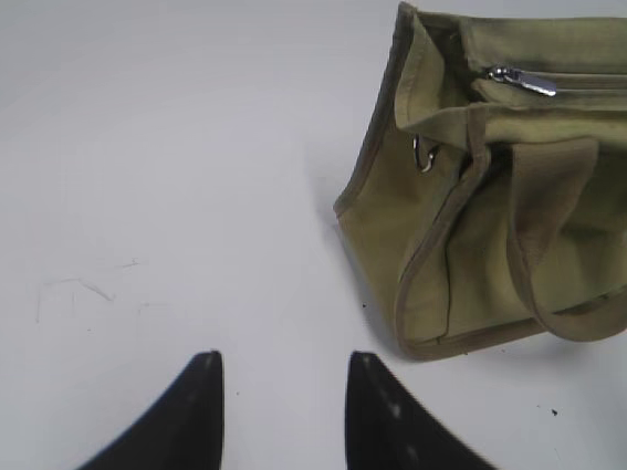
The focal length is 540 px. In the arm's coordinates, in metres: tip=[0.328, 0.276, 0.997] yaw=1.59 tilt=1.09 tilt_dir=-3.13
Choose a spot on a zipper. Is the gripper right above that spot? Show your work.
Zipper: at (546, 83)
Spot straight below the gripper: below the picture
Offset right in the picture ≈ 0.148 m
Offset up in the picture ≈ 0.219 m
Picture right, in the arm's axes = (cos(yaw), sin(yaw)) = (cos(1.59), sin(1.59)) = (-0.019, 1.000)
Picture up, in the arm's axes = (-sin(yaw), cos(yaw)) = (-1.000, -0.019)
Move = offset right × picture right + offset up × picture up = 0.148 × (-0.019, 1.000) + 0.219 × (-1.000, -0.019) = (-0.222, 0.144) m
Target = tip + move = (0.328, 0.276) + (-0.222, 0.144) = (0.106, 0.420) m
Length of the move = √((-0.222)² + 0.144²) = 0.265 m
Lined up (within 0.02 m)? 0.265 ≥ 0.02, so no
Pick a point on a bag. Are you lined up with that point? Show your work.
Bag: at (480, 209)
Spot straight below the gripper: below the picture
Offset right in the picture ≈ 0.118 m
Offset up in the picture ≈ 0.179 m
Picture right, in the arm's axes = (cos(yaw), sin(yaw)) = (cos(1.59), sin(1.59)) = (-0.019, 1.000)
Picture up, in the arm's axes = (-sin(yaw), cos(yaw)) = (-1.000, -0.019)
Move = offset right × picture right + offset up × picture up = 0.118 × (-0.019, 1.000) + 0.179 × (-1.000, -0.019) = (-0.181, 0.115) m
Target = tip + move = (0.328, 0.276) + (-0.181, 0.115) = (0.147, 0.391) m
Length of the move = √((-0.181)² + 0.115²) = 0.214 m
Lined up (within 0.02 m)? 0.214 ≥ 0.02, so no
